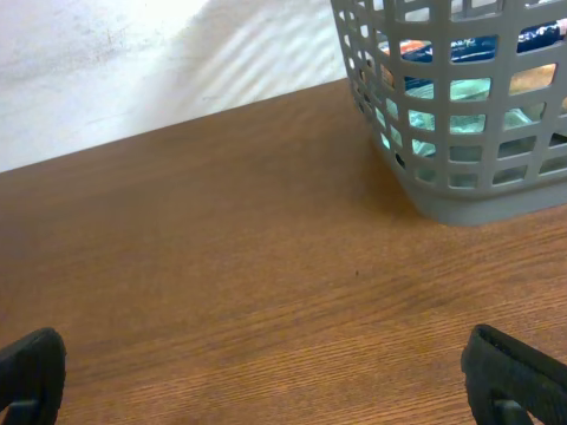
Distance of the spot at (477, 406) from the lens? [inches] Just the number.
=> 3.5
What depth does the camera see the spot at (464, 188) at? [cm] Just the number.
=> 26.7
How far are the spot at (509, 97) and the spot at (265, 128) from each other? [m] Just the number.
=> 0.331
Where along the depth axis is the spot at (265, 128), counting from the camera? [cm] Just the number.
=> 50.8
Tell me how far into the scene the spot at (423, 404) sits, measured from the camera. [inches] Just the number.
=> 8.0
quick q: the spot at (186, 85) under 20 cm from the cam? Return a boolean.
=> False
